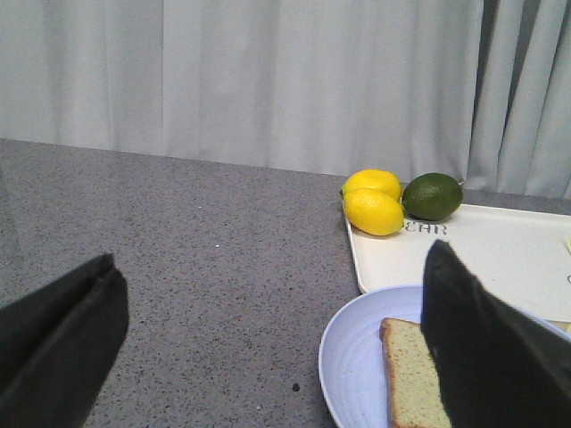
Operator: How much larger is the depth of the spot at pixel column 23, row 61 than that of the spot at pixel column 53, row 366? No need to be exact.
Robot: 617mm
Operator: Which object, the spot at pixel column 37, row 278 or the spot at pixel column 485, row 196, has more distance to the camera?
Robot: the spot at pixel column 485, row 196
Operator: Does the spot at pixel column 502, row 252 appear closer to the camera than the spot at pixel column 445, row 374 in this picture?
Robot: no
